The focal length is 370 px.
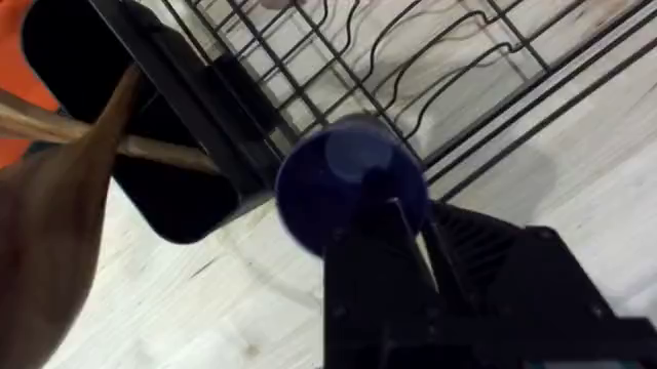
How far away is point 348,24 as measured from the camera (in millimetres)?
291

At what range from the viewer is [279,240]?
319 mm

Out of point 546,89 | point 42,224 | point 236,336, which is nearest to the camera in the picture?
point 42,224

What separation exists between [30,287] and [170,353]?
0.256 m

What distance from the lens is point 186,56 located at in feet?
0.829

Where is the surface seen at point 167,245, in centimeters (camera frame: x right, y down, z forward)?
(-14.1, 5.1, 33.4)

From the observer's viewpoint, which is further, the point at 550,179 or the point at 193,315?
the point at 193,315

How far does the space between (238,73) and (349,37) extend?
0.297 feet

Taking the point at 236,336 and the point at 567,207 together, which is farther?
the point at 236,336

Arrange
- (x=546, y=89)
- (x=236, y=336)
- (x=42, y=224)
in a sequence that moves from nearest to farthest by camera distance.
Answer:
(x=42, y=224) < (x=546, y=89) < (x=236, y=336)

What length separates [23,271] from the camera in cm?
11.7

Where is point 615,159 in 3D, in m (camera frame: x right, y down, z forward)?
(0.216, -0.022, 0.278)

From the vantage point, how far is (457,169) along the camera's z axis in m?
0.294

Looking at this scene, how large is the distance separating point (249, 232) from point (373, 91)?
0.512 feet

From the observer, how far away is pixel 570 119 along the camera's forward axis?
0.281 metres

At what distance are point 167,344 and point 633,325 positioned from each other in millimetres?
349

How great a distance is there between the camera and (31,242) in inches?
4.78

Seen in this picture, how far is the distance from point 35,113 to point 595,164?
1.161 ft

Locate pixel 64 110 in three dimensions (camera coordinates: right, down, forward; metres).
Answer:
(-0.140, -0.042, 0.200)

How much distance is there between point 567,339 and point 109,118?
0.677ft

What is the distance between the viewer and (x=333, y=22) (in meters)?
0.299

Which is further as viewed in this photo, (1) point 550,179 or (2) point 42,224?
(1) point 550,179

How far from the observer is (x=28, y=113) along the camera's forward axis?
169mm
